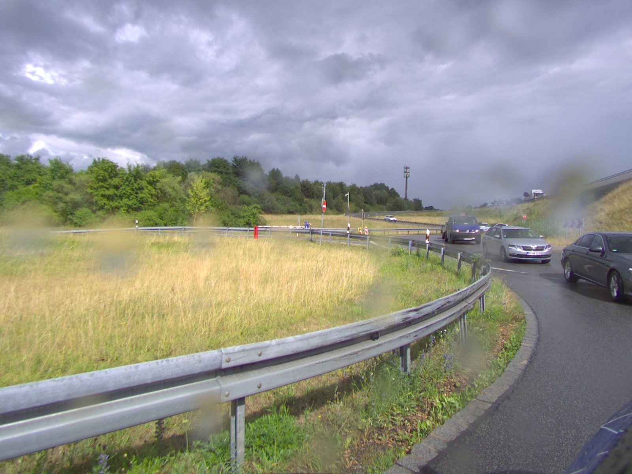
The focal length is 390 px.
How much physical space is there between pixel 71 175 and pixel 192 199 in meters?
16.5

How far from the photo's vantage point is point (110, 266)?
1739 centimetres

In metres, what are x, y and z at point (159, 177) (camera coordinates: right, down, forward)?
(-22.22, -8.17, 54.68)

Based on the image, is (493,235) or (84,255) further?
(84,255)

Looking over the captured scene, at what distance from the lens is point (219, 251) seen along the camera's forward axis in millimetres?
22550

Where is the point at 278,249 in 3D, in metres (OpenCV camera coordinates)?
(-2.16, 0.66, 22.35)

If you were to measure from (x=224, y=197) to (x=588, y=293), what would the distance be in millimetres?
51374

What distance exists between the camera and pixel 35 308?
8.00 m

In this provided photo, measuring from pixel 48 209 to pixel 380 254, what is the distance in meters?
44.7

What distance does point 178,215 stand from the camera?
50.1m

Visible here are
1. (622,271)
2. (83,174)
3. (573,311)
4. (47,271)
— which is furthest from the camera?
(83,174)

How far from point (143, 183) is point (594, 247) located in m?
50.4

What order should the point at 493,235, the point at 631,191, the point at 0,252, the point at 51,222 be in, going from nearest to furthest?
the point at 493,235 → the point at 0,252 → the point at 631,191 → the point at 51,222

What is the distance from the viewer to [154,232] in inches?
1428

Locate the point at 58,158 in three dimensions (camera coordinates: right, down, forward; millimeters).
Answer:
(-34338, -10086, 50672)

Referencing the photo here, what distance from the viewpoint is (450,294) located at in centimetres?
883

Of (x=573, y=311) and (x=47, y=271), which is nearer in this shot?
(x=573, y=311)

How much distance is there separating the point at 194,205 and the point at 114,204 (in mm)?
9680

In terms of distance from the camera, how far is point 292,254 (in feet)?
65.5

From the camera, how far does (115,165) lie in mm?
49550

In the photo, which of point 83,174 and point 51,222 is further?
point 83,174

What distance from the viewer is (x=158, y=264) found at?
17.5 meters

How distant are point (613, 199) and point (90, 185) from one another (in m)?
53.2
